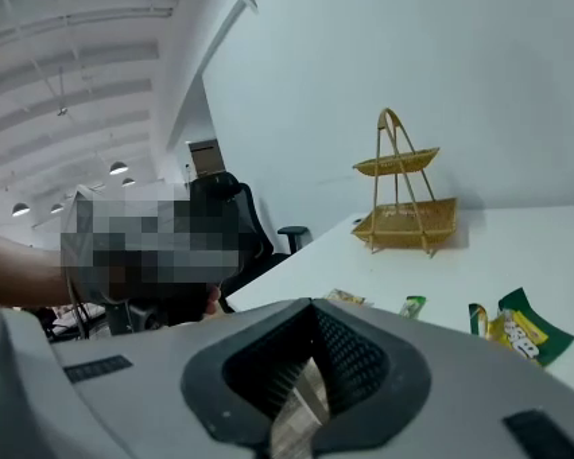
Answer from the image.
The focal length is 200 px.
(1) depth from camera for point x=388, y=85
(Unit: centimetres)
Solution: 54.6 centimeters
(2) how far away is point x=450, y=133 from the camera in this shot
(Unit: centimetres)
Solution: 46.9 centimeters
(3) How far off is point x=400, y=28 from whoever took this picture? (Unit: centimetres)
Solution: 41.1 centimeters
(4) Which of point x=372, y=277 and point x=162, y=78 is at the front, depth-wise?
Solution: point x=372, y=277
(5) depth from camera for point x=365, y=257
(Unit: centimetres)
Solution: 49.1 centimeters
